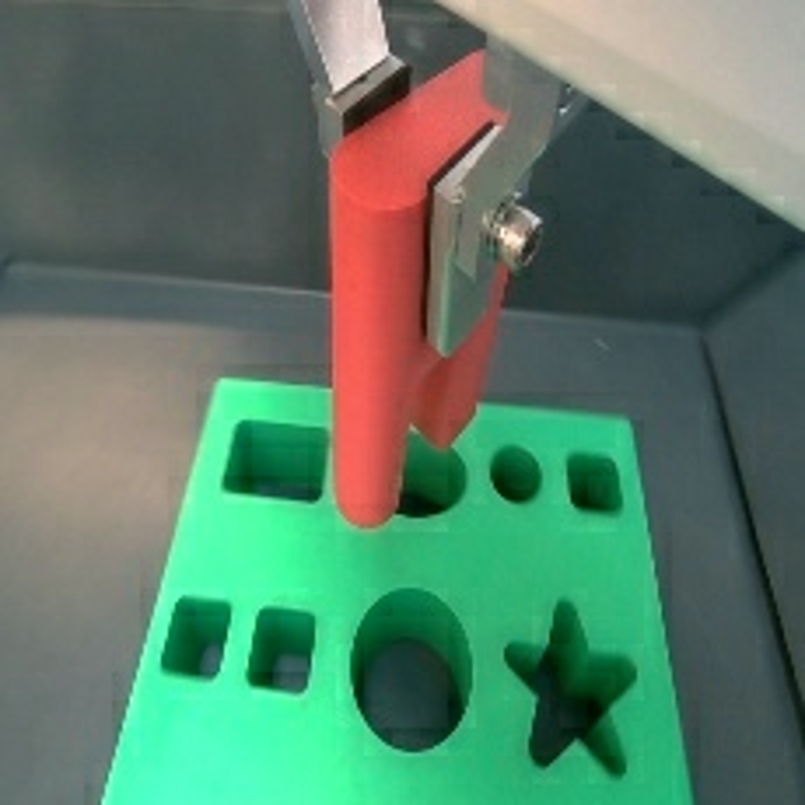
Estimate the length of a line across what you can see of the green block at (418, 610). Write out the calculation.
Actual size ≈ 22.9 cm
Edge pixels: (155, 610), (659, 610)
Apparent size = 659 - 155 = 504 px
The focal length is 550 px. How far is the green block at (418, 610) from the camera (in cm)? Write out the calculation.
Depth = focal length * actual size / apparent size = 550 * 22.9 / 504 = 25.0 cm
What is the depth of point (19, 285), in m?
0.422
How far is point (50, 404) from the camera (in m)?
0.366
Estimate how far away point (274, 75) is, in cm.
33.9
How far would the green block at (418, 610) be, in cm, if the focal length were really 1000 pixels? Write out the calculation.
Depth = focal length * actual size / apparent size = 1000 * 22.9 / 504 = 45.4 cm
